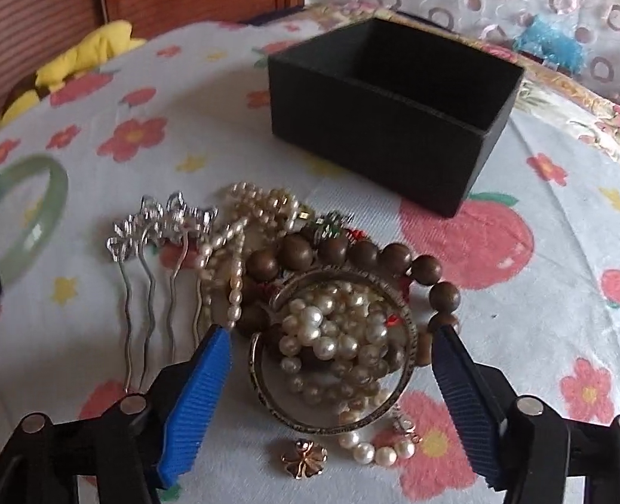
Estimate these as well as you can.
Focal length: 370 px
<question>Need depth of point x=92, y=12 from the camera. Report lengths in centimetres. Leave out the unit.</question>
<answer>64.8</answer>
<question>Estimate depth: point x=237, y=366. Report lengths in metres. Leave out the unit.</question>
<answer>0.138</answer>
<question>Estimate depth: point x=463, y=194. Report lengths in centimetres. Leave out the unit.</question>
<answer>16.9</answer>
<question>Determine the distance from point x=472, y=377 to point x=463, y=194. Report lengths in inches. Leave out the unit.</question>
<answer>4.3</answer>
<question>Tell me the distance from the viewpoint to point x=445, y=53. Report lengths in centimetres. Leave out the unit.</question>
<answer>23.3</answer>
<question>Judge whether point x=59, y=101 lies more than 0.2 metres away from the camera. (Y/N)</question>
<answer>Y</answer>
